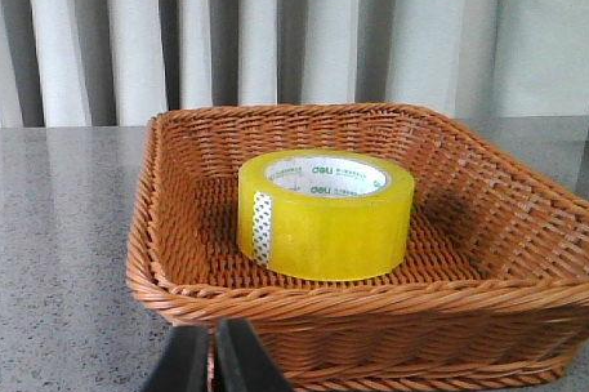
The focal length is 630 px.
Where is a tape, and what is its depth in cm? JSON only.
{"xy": [322, 213], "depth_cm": 36.2}
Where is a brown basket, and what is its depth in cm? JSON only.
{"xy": [472, 320], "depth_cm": 26.8}
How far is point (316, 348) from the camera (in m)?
0.280
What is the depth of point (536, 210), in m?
0.367
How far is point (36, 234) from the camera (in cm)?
47.3
